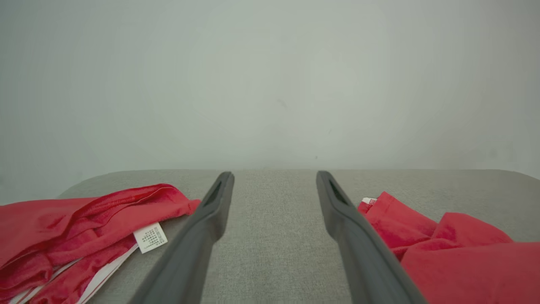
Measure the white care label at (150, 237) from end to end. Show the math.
Real size ≈ 2.6 cm
Endpoints: (145, 226), (155, 248)
Size in the image = sqrt((155 - 145)^2 + (248 - 226)^2) = 24 px
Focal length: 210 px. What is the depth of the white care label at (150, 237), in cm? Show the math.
Depth = focal length * real size / size in the image = 210 * 2.6 / 24 = 22.8 cm
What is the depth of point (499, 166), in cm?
80.0
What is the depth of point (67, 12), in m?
0.443
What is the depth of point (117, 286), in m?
0.185
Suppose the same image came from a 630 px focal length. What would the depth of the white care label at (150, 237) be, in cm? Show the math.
Depth = focal length * real size / size in the image = 630 * 2.6 / 24 = 68.2 cm
